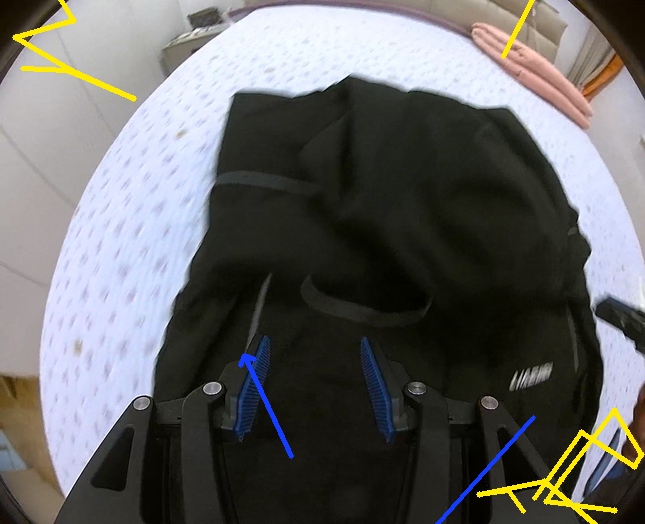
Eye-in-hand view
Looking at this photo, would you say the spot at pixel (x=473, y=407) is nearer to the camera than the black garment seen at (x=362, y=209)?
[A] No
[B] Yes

[B]

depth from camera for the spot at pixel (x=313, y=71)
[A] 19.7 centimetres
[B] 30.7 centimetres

[B]

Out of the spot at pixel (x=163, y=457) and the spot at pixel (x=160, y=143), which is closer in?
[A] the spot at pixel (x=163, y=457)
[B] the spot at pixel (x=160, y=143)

[A]

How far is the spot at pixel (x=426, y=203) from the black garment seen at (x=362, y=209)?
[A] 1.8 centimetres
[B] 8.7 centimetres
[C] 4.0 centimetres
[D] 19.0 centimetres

[C]

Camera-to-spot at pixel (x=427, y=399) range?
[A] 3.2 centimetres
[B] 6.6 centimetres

[B]

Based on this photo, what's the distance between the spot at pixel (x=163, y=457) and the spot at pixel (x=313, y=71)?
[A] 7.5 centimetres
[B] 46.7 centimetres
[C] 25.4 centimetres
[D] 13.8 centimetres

[B]

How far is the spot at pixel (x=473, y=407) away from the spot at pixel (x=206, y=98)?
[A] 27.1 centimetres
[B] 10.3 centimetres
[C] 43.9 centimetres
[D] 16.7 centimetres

[C]

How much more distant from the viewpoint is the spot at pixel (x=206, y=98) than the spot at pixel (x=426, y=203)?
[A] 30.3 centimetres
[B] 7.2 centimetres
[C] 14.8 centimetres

[C]

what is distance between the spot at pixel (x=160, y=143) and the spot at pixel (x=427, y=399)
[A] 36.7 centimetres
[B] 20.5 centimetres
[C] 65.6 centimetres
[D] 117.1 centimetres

[A]

